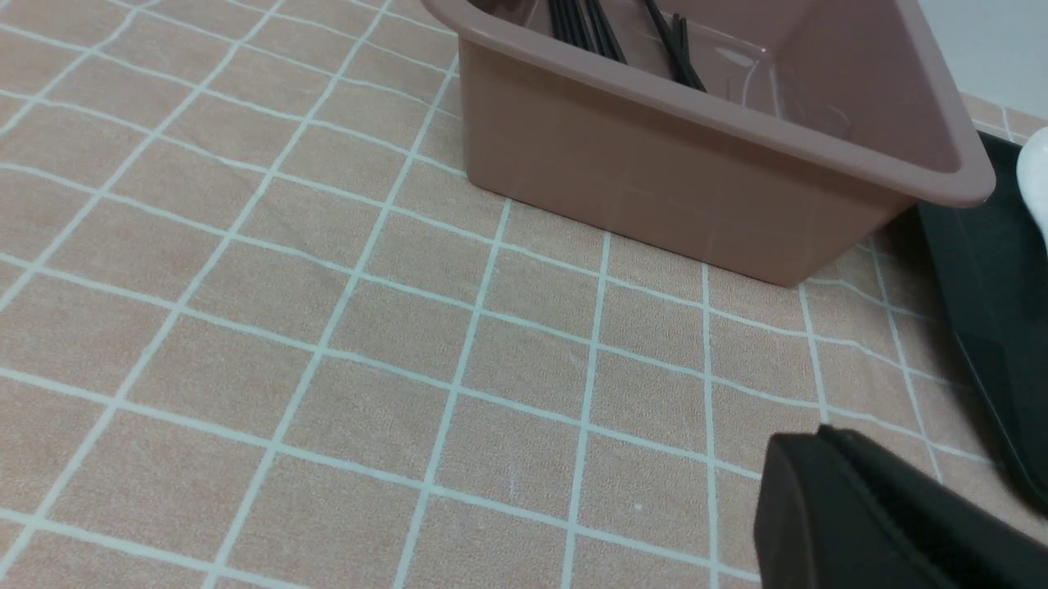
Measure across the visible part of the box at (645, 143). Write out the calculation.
True size ≈ 21.1 cm
Edge pixels: (463, 143), (981, 143)
Size in the image = 981 - 463 = 518 px
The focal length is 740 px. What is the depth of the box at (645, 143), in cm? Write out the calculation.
Distance = focal length × true size / size in the image = 740 × 21.1 / 518 = 30.1 cm
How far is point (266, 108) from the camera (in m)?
0.330
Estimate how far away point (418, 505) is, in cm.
22.7
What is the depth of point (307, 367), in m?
0.248
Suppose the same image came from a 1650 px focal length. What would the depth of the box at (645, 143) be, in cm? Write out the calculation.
Distance = focal length × true size / size in the image = 1650 × 21.1 / 518 = 67.2 cm
